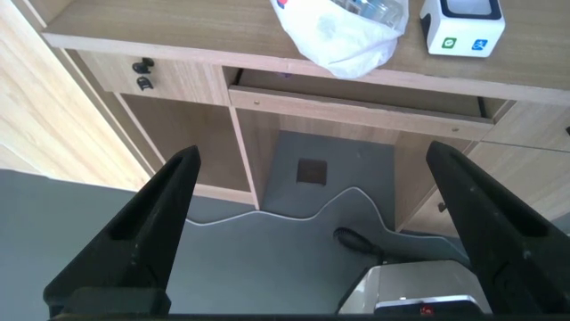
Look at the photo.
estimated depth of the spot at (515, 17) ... 51.8 cm
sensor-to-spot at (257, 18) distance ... 51.9 cm
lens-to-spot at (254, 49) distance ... 47.4 cm
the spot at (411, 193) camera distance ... 87.4 cm
